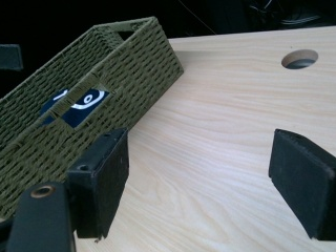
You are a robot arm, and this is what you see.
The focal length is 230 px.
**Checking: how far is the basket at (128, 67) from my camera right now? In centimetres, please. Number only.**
38.6

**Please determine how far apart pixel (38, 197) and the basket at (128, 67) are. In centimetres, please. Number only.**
34.5

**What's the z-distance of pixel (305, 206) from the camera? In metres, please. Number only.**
0.073

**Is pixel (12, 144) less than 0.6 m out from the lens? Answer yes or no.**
Yes

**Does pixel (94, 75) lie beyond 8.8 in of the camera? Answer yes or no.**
Yes

